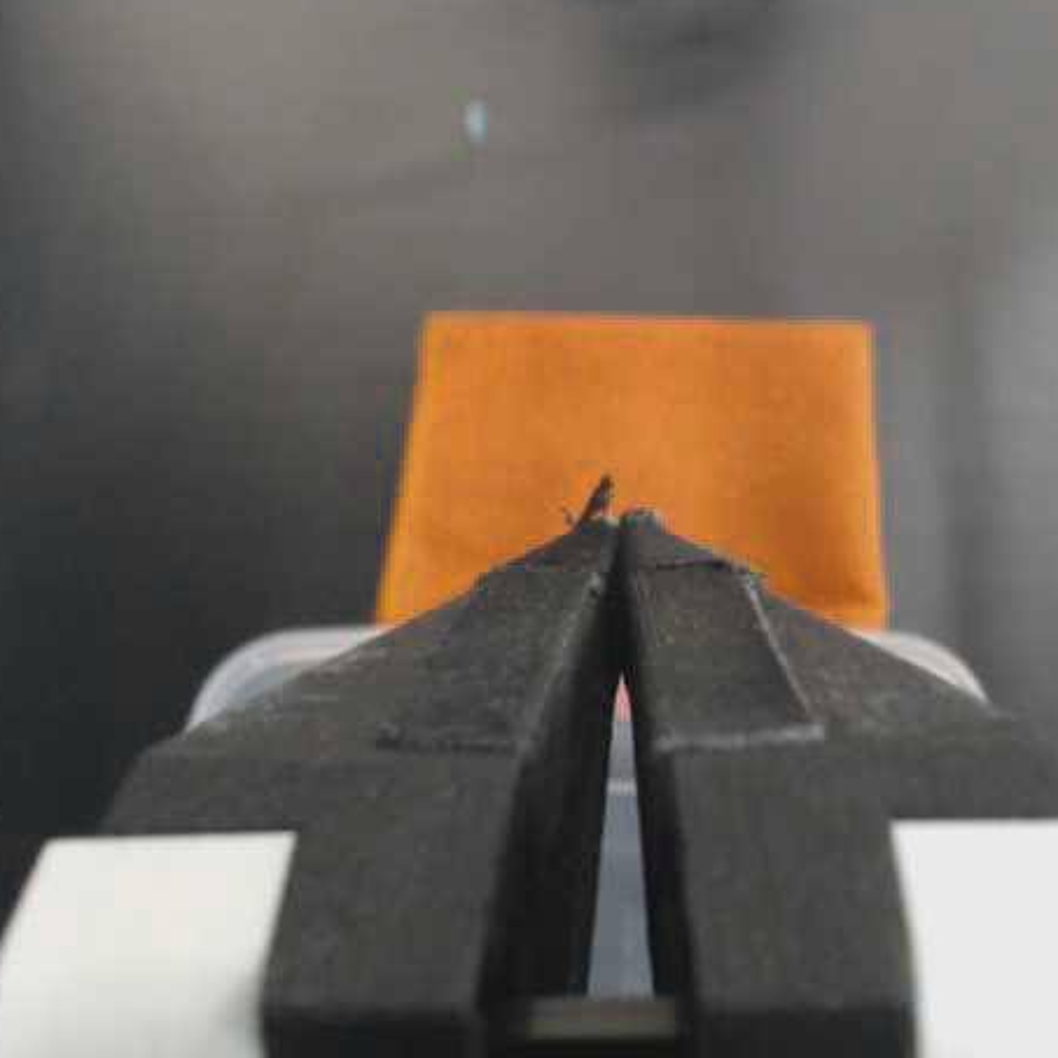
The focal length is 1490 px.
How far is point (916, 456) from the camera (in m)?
0.509
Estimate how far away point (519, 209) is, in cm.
57.8
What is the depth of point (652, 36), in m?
0.633
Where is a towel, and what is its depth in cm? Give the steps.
Location: (638, 440)
Edge pixels: (402, 467), (878, 474)
Span in pixels = √((878 - 402)² + (474 - 467)²) = 476 px
True span ≈ 16.4 cm
Depth = focal length · true span / span in pixels = 1490 · 16.4 / 476 = 51.3 cm
